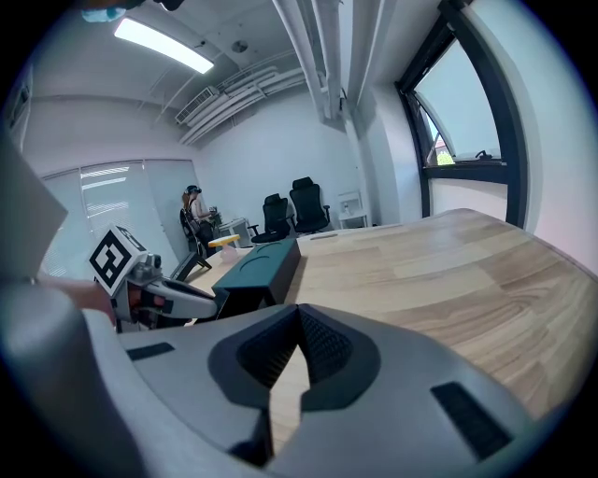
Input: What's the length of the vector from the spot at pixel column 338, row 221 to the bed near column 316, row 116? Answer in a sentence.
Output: I don't see any bed in this image.
